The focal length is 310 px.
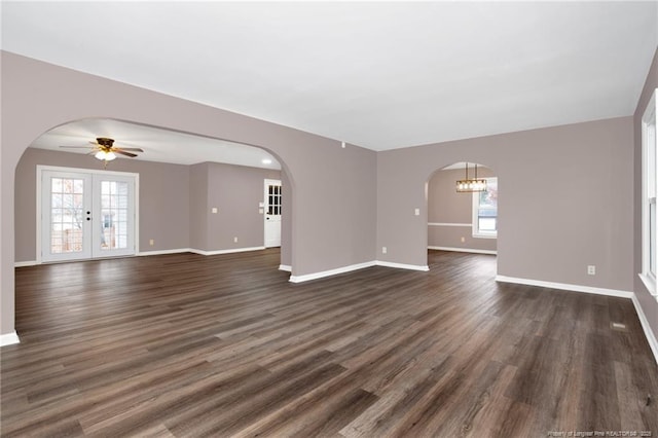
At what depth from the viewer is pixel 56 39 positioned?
2498mm

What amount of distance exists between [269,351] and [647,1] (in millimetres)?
3607

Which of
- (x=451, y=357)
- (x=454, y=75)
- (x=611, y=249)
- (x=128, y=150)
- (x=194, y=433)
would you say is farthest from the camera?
(x=128, y=150)

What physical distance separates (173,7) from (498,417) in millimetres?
3258

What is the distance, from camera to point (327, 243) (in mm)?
5672

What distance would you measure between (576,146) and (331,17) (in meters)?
4.41

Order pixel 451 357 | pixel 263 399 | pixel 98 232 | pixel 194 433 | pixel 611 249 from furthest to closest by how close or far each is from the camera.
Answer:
pixel 98 232
pixel 611 249
pixel 451 357
pixel 263 399
pixel 194 433

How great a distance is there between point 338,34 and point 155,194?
7.79 metres

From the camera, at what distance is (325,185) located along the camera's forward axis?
5.62 m

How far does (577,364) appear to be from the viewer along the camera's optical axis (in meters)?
2.42

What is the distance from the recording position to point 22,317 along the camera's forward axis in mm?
3365

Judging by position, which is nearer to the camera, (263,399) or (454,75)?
(263,399)

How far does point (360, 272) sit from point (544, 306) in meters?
2.93

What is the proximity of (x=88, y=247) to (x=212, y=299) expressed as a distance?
5259 millimetres

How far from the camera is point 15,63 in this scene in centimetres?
269

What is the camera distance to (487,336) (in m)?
2.95

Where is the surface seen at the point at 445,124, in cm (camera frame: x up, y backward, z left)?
(144, -481, -179)

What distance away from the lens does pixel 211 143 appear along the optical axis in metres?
6.11

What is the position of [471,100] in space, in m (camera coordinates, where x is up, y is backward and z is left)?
(1.43, -3.77, -1.71)

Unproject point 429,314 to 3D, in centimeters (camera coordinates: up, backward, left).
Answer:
(-109, -360, -115)

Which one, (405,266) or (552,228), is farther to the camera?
(405,266)

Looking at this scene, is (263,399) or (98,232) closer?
(263,399)

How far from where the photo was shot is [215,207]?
8586mm
